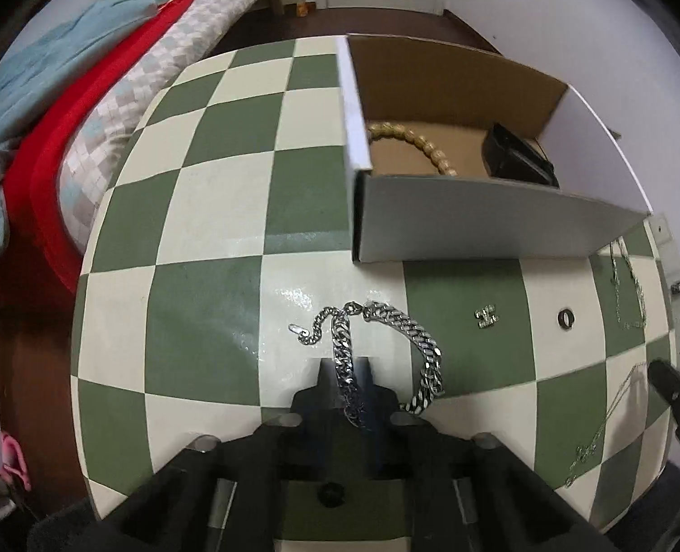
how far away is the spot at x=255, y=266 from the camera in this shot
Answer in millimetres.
143mm
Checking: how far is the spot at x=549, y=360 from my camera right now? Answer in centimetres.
12.1cm
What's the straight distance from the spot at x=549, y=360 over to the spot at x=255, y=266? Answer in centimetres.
17.6cm
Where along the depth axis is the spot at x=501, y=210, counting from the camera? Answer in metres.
0.094m
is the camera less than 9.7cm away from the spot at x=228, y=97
Nope
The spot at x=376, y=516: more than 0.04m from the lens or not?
Yep
